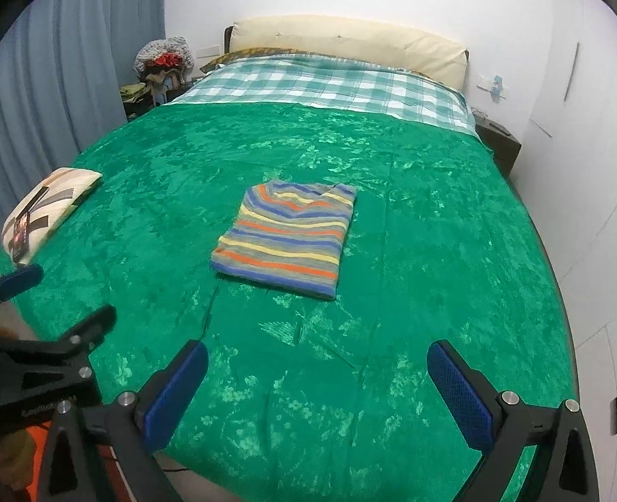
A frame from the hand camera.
> At what distance from the camera does the striped folded garment at pixel x=287, y=240 appear? Tell me briefly.
Roughly 43.4 centimeters.
> what is distance between the striped folded garment at pixel x=287, y=240 and the spot at pixel x=213, y=107
Answer in a sentence.
My estimate is 97.9 centimeters.
> How distant is the spot at pixel x=167, y=206 from the spot at pixel x=137, y=85? Tell me briefly.
Best guess: 189.1 centimeters.
> How far does the camera sit from the spot at pixel x=436, y=201? Tell me briefly.
Depth: 55.2 centimeters.
> How far from the camera would you say the spot at pixel x=226, y=153 is? Tell me briefly.
Approximately 67.6 centimeters.
> Using depth, how far is the spot at pixel x=373, y=116 from the spot at pixel x=422, y=283? Answer in a sentence.
It comes to 85.1 centimeters.
> I'd like to know which is nearer the camera: the spot at pixel x=167, y=206 or the spot at pixel x=373, y=116. Answer in a sentence.
I'd say the spot at pixel x=167, y=206.
